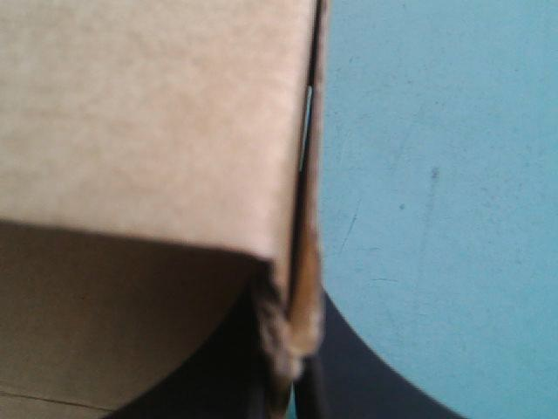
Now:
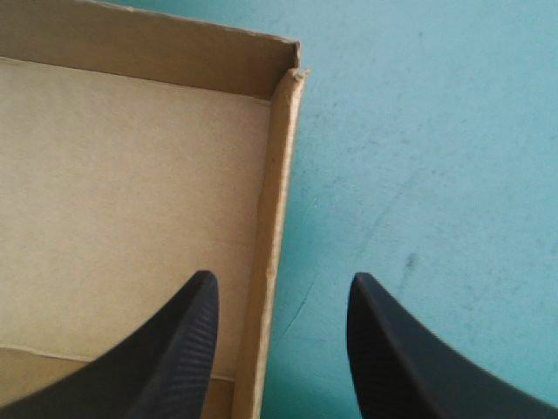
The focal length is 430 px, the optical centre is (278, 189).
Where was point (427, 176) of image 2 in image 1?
[433, 107]
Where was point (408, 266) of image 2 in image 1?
[433, 178]
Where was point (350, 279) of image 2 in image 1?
[389, 194]
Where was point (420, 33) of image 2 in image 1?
[404, 5]
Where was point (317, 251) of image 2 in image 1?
[358, 174]
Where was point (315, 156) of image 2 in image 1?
[342, 100]
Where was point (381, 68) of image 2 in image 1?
[380, 31]
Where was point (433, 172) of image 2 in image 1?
[436, 103]
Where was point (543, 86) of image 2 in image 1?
[501, 35]
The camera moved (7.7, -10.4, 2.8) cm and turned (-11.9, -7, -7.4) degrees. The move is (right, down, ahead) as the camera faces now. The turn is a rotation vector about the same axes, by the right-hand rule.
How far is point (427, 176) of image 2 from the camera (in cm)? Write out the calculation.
Same point in image 1: (433, 107)
Lens distortion: small
With the camera's turn undone = (433, 107) rotated by (11.9, 7, 7.4) degrees = (524, 29)
Disparity in y = 29 − 176 = -147 px
Pixels from centre = 29 − 189 = -160 px
Depth = (focal length × move down − pixels from centre × move ahead) ÷ disparity = (430 × (-10.4) − (-160) × 2.8) ÷ (-147) = (-4472 − (-448)) ÷ (-147) = -4024 ÷ (-147) = 27.4 cm
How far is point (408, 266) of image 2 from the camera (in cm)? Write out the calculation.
Same point in image 1: (433, 178)
Lens distortion: small
With the camera's turn undone = (433, 178) rotated by (11.9, 7, 7.4) degrees = (506, 109)
Disparity in y = 109 − 266 = -157 px
Pixels from centre = 109 − 189 = -80 px
Depth = (focal length × move down − pixels from centre × move ahead) ÷ disparity = (430 × (-10.4) − (-80) × 2.8) ÷ (-157) = (-4472 − (-224)) ÷ (-157) = -4248 ÷ (-157) = 27.1 cm
